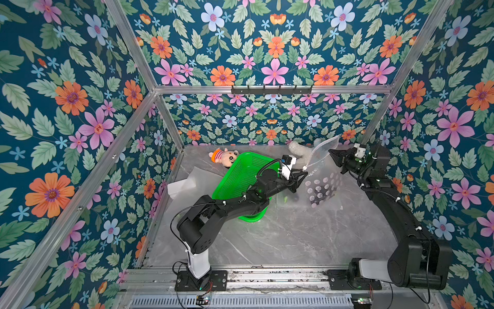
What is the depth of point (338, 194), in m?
0.972
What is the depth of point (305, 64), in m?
0.872
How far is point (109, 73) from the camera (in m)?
0.704
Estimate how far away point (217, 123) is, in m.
1.135
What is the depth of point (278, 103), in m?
1.035
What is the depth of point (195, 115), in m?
1.078
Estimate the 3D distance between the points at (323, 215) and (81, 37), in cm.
113.7
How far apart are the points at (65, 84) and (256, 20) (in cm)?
66.6
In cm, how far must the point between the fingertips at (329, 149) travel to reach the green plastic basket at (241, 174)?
49.5
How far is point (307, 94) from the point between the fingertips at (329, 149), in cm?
32.7
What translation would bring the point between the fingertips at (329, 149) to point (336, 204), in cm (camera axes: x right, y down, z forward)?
10.3, 26.9, 18.0
